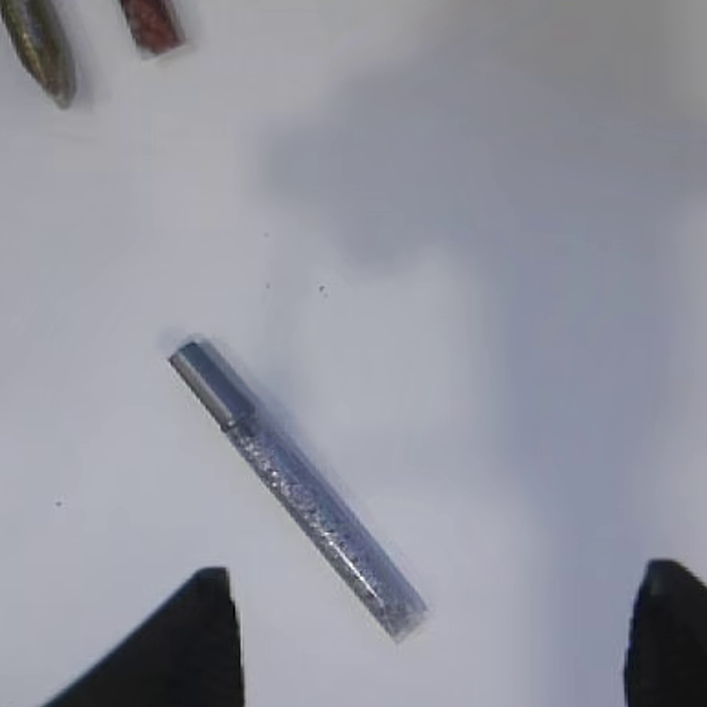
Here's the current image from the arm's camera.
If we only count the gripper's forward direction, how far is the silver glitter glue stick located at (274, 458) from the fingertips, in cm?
18.2 cm.
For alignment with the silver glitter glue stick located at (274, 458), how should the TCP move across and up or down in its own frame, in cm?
Left: 5.2 cm / down: 7.6 cm.
